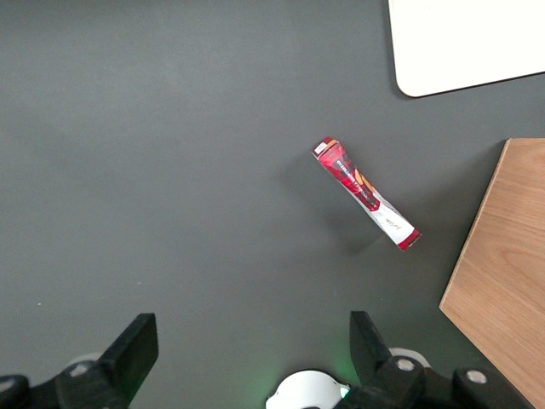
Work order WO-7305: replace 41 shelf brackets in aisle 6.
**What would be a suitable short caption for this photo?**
A slim snack-style packet lies on a plain surface in front of a robot gripper.

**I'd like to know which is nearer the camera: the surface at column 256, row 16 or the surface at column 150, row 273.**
The surface at column 256, row 16

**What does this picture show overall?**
A view from a gripper camera looks down on a grey surface with a small printed packet, a wooden panel and a white flat object, and black gripper fingers at the bottom.

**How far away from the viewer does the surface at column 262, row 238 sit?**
63.2 cm

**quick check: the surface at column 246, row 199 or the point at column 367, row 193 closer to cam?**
The point at column 367, row 193

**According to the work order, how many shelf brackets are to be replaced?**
41 shelf brackets

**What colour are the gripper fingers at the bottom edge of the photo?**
Black

